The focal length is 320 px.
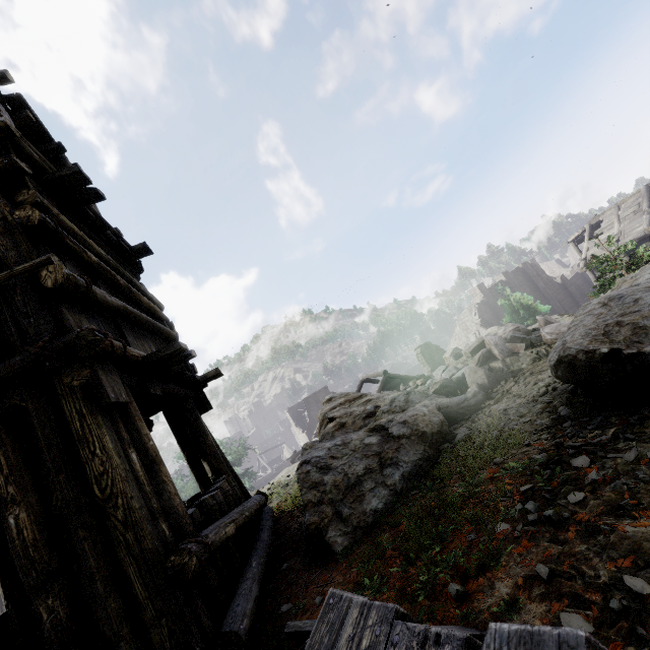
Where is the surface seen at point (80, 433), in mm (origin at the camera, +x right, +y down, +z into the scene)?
(-1986, 879, 2643)

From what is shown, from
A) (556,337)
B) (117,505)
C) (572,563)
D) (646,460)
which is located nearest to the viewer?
(572,563)

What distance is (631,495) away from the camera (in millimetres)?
2014

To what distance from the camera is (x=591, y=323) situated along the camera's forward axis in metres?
3.42

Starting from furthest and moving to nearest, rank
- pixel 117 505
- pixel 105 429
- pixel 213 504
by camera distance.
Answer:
1. pixel 213 504
2. pixel 105 429
3. pixel 117 505

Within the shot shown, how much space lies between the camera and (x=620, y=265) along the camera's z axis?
48.8 feet

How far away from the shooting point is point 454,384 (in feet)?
21.7

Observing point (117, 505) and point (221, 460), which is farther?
point (221, 460)

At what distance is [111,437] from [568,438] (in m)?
4.06

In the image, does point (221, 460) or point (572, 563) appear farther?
point (221, 460)

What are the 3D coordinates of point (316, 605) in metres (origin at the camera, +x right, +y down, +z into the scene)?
(-0.07, 2.36, 2.73)

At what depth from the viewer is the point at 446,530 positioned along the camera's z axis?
8.72 feet

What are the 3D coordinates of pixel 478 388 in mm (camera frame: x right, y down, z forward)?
(2874, 1186, 6070)

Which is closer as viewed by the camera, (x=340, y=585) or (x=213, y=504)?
(x=340, y=585)

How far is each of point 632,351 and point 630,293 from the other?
4.30 feet

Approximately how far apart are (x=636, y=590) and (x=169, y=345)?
3.98 m

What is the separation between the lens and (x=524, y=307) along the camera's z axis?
2458cm

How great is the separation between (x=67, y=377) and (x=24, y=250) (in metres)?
1.39

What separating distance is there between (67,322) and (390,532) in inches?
142

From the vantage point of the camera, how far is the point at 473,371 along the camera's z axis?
6453mm

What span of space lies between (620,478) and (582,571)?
2.72 ft

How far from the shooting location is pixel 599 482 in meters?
2.25

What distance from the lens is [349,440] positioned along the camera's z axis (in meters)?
4.82
